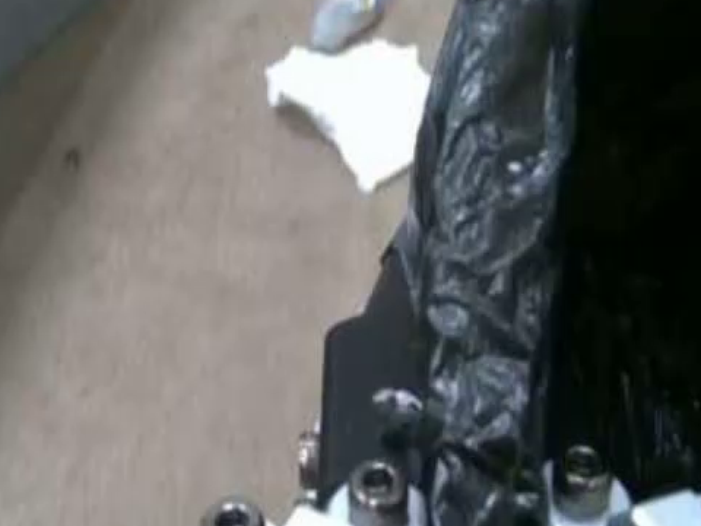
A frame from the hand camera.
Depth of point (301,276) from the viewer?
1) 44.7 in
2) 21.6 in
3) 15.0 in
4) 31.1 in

2

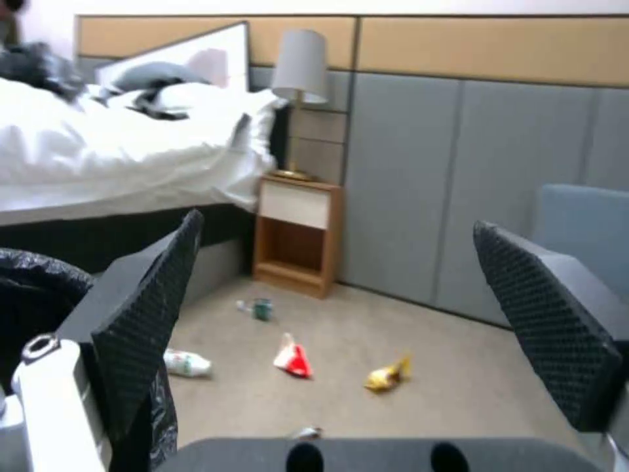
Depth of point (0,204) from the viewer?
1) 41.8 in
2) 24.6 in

2

